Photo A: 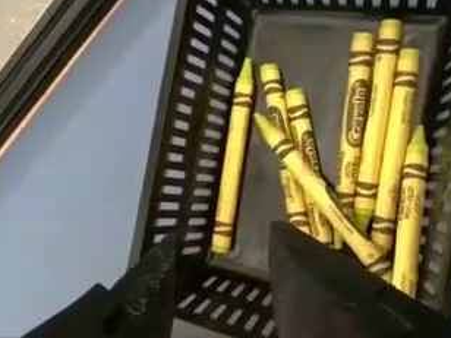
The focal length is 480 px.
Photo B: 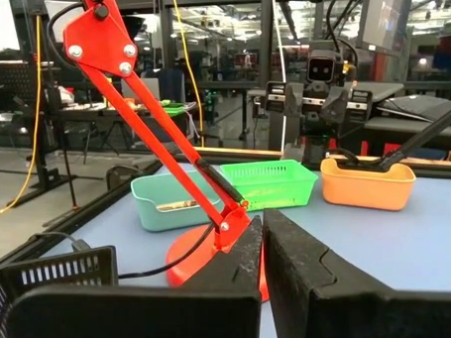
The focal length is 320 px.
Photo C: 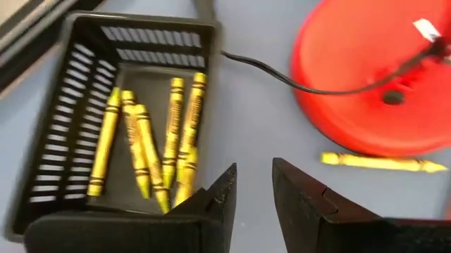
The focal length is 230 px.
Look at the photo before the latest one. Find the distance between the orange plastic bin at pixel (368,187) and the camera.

It's about 0.538 metres away.

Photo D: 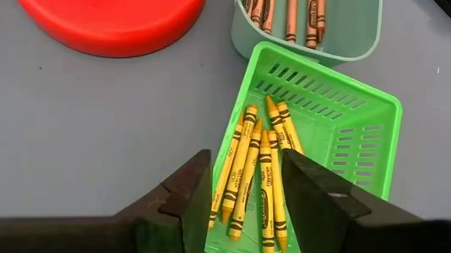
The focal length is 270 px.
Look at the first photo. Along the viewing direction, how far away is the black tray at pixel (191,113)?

The camera is 0.202 metres from the black tray at pixel (191,113).

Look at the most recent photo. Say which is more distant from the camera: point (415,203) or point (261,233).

Point (415,203), I'd say.

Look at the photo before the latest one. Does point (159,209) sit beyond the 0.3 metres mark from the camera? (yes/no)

No.

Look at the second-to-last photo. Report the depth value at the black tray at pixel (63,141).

0.161 metres, roughly.

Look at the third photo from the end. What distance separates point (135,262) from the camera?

I'd say 0.407 metres.

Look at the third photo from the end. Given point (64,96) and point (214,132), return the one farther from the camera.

My answer is point (214,132).

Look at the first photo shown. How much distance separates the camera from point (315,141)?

Roughly 0.216 metres.

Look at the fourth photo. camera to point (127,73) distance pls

It's about 0.206 metres away.

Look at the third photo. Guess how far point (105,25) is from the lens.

Its depth is about 0.166 metres.

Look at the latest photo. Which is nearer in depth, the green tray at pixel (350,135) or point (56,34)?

Point (56,34) is in front.

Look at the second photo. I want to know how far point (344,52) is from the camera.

0.624 metres.

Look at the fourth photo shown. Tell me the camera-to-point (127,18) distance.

Looks like 0.187 metres.

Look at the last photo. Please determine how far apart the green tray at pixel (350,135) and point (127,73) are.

Looks like 0.180 metres.

